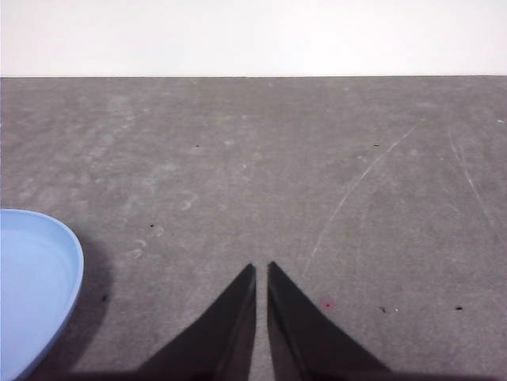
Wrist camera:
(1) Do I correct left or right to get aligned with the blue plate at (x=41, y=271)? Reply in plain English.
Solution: The answer is left.
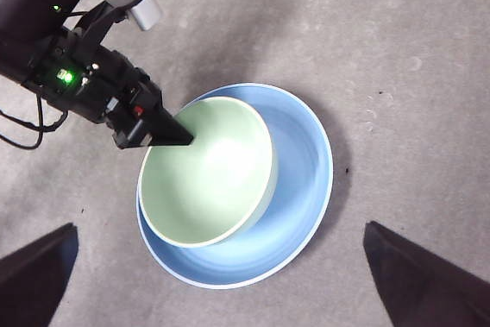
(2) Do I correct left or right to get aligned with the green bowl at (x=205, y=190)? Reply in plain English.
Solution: The answer is left.
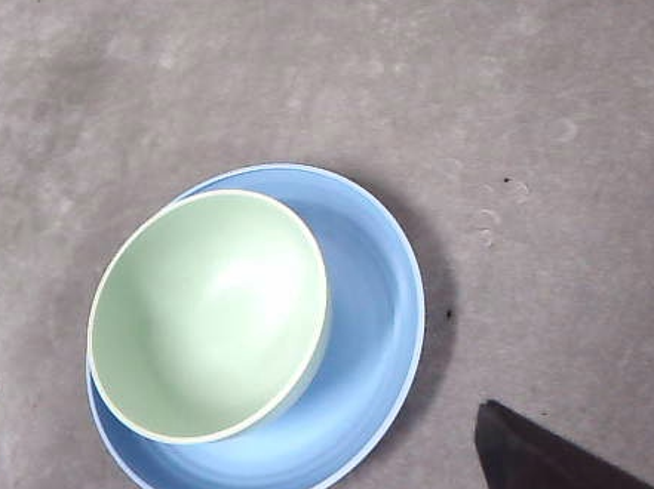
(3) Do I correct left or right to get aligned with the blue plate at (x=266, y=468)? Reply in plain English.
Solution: The answer is right.
